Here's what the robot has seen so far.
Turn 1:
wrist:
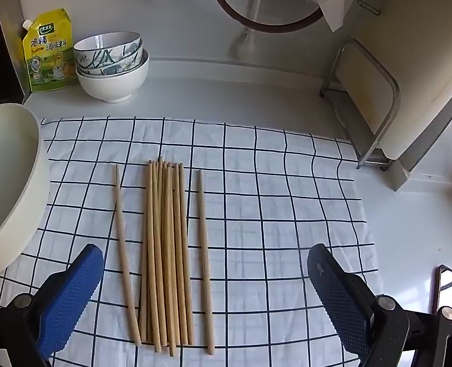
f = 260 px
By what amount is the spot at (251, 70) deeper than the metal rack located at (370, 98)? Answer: Roughly 12.4 centimetres
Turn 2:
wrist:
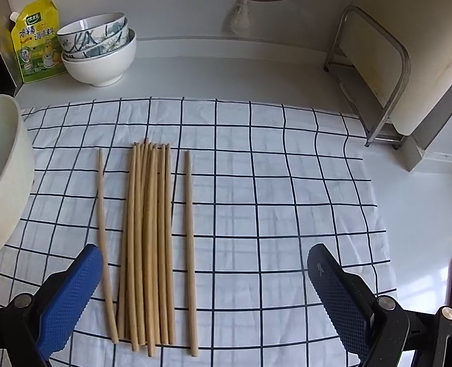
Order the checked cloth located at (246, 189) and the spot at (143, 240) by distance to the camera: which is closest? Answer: The spot at (143, 240)
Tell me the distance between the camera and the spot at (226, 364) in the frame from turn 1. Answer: Roughly 21.7 centimetres
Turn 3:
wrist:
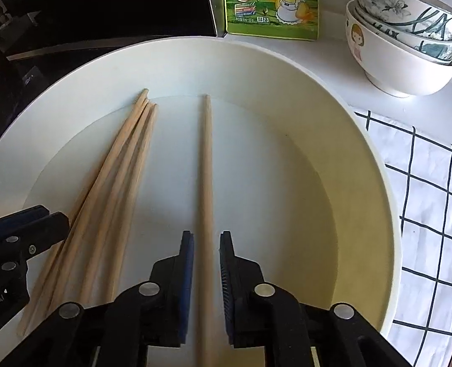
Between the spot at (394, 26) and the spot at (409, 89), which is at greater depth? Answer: The spot at (409, 89)
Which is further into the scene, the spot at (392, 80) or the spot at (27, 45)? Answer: The spot at (27, 45)
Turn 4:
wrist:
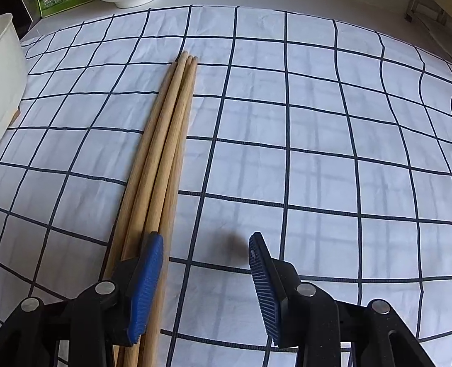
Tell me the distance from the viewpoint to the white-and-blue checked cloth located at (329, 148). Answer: Roughly 15.7 centimetres
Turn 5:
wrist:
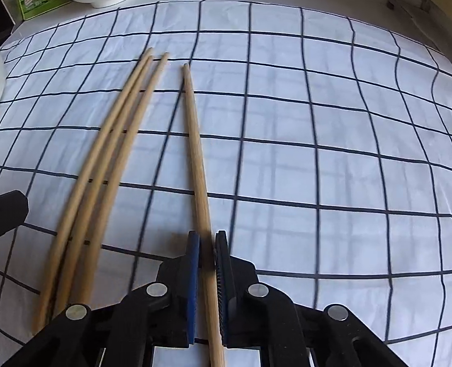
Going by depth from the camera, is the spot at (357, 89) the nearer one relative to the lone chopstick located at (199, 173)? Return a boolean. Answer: False
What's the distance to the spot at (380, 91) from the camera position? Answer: Roughly 17.8 centimetres
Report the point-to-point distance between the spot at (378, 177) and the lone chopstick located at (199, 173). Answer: Roughly 11.3 centimetres
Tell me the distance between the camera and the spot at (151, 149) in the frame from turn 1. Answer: Roughly 36.2 centimetres
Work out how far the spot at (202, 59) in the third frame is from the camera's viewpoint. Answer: Roughly 17.8 centimetres
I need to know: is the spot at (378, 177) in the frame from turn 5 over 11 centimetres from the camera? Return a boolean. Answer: True
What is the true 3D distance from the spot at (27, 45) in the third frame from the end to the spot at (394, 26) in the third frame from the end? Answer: Roughly 72.7 centimetres
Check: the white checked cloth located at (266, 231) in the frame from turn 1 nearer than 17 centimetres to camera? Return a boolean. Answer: False
